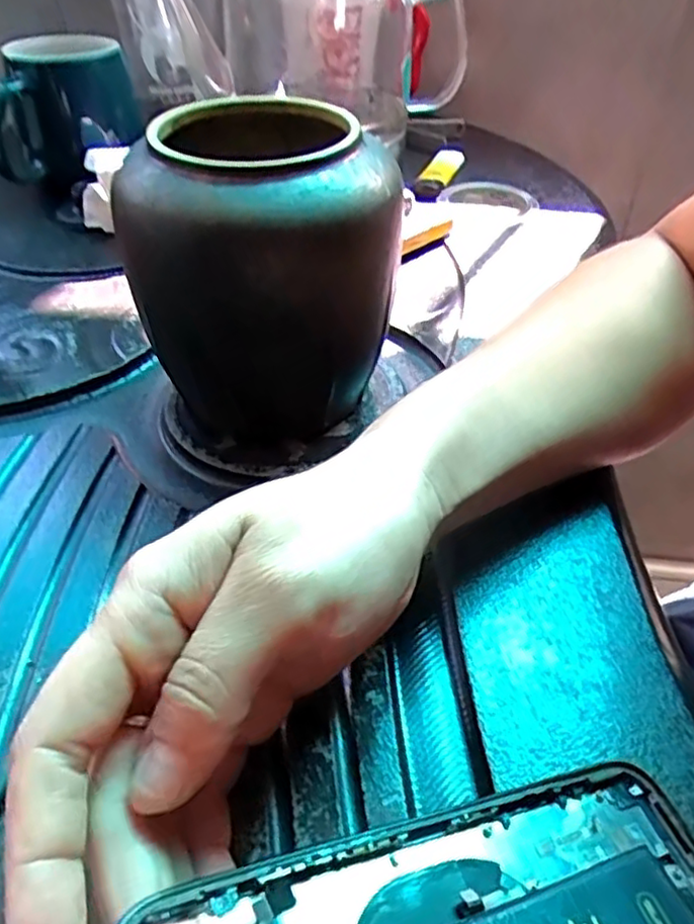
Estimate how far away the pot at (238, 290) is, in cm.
31.0
